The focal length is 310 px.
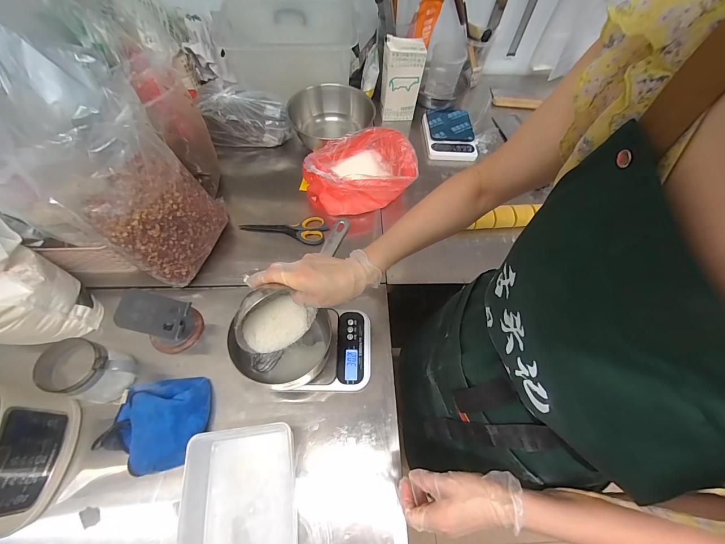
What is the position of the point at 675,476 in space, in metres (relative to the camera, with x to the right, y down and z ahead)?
(0.196, 0.129, 0.197)

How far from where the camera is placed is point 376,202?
75.0 centimetres

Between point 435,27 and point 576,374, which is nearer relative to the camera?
point 576,374

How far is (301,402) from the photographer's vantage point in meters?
0.553

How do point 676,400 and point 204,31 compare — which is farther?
point 204,31

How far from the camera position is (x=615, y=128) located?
22.9 cm

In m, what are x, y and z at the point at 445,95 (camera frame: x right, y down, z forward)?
(0.247, -0.529, 0.938)

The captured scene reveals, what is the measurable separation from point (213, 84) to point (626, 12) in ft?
2.852

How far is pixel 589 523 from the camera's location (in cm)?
31.6

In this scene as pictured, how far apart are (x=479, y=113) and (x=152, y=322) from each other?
1098 millimetres

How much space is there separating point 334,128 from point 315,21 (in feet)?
1.181

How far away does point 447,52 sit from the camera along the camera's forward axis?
906 millimetres

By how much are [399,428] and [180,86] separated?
0.724 m

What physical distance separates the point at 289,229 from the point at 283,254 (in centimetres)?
6.3

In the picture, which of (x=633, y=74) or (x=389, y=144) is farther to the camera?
(x=389, y=144)

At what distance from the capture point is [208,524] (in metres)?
0.465

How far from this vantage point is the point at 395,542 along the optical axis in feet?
1.522

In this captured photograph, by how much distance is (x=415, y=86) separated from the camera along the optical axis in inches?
32.94

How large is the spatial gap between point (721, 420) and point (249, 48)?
3.129 feet

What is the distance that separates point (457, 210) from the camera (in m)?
0.427

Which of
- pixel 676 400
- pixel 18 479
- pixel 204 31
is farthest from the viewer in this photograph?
pixel 204 31

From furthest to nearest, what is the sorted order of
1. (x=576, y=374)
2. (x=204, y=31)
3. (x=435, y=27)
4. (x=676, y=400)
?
(x=435, y=27)
(x=204, y=31)
(x=576, y=374)
(x=676, y=400)

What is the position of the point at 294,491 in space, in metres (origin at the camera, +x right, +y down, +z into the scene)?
(-0.106, 0.341, 0.487)
